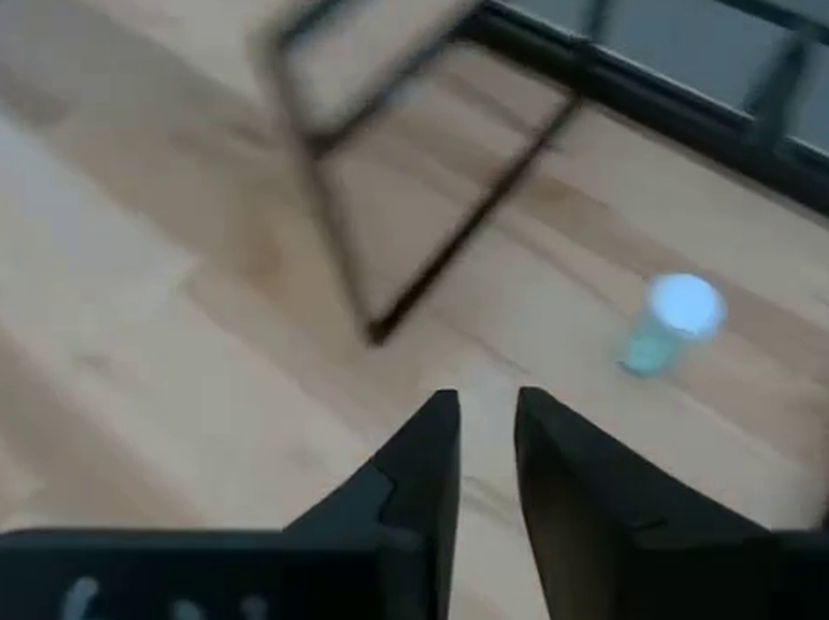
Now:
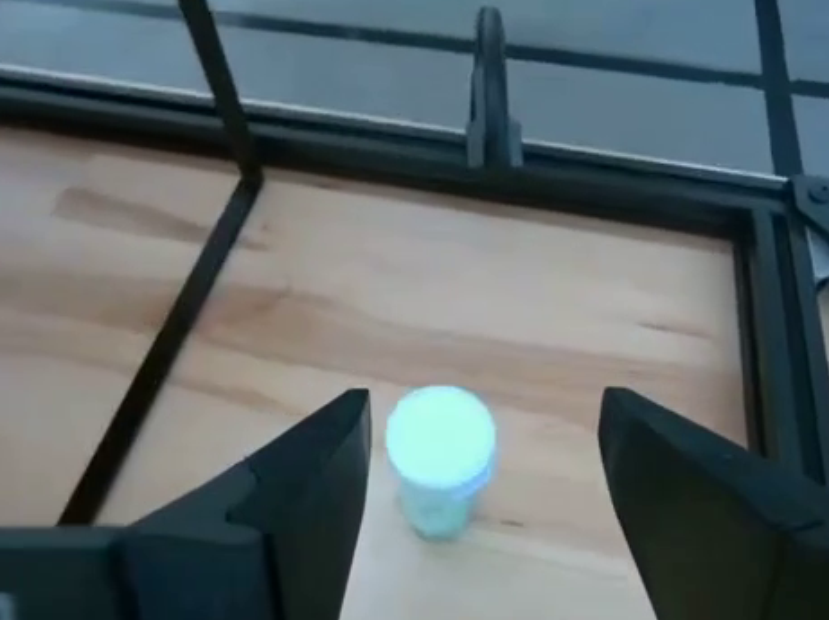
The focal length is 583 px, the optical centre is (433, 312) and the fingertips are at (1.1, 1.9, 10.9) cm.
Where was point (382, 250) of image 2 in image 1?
[651, 183]
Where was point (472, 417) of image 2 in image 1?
[708, 299]
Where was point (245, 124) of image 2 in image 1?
[592, 63]
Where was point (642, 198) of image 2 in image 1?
out of view
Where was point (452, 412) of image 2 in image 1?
[697, 292]
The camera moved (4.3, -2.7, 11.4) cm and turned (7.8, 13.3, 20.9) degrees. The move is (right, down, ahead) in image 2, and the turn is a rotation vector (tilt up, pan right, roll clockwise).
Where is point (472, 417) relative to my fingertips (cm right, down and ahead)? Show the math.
Same point in image 1: (708, 299)
Lens distortion: small
With the camera's turn undone = (708, 299) rotated by (-7.8, -13.3, -20.9) degrees = (552, 309)
Parallax in y = 309 - 417 = -108 px
Pixels from centre = 309 - 312 = -3 px
Depth = (focal length × move down - pixels from centre × move ahead) / parallax = (583 × (-2.7) - (-3) × 11.4) / (-108) = (-1574.1 - (-34.2)) / (-108) = -1539.9 / (-108) = 14.3 cm
Right of the camera = (x - centre x) × depth / focal length = (472 - 433) × 14.3 / 583 = 1.0 cm
Down from the camera = (y - centre y) × depth / focal length = (417 - 312) × 14.3 / 583 = 2.6 cm
From the fingertips = (right, down, depth) - fingertips = (1.0, 2.6, 14.3) - (1.1, 1.9, 10.9) = (-0.1, 0.7, 3.4) cm
Between the fingers? no
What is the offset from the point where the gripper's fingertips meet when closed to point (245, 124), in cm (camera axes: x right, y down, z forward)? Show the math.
Same point in image 1: (592, 63)
Lens distortion: small
With the camera's turn undone = (592, 63) rotated by (-7.8, -13.3, -20.9) degrees = (373, 141)
Parallax in x = 373 - 245 = 128 px
Pixels from centre = 373 - 433 = -60 px
Depth = (focal length × move right - pixels from centre × move ahead) / parallax = (583 × 4.3 - (-60) × 11.4) / 128 = (2506.9 - (-684)) / 128 = 3190.9 / 128 = 24.9 cm
Right of the camera = (x - centre x) × depth / focal length = (245 - 433) × 24.9 / 583 = -8.0 cm
Down from the camera = (y - centre y) × depth / focal length = (124 - 312) × 24.9 / 583 = -8.0 cm
From the fingertips = (right, down, depth) - fingertips = (-8.0, -8.0, 24.9) - (1.1, 1.9, 10.9) = (-9.1, -9.9, 14.0) cm
Between the fingers? no
